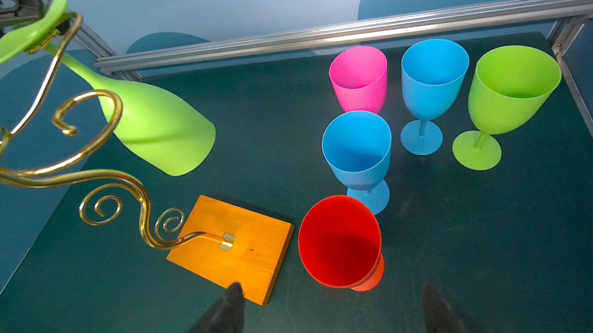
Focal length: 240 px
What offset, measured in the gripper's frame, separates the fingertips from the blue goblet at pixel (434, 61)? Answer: Right: 16 centimetres / up: 5 centimetres / forward: 31 centimetres
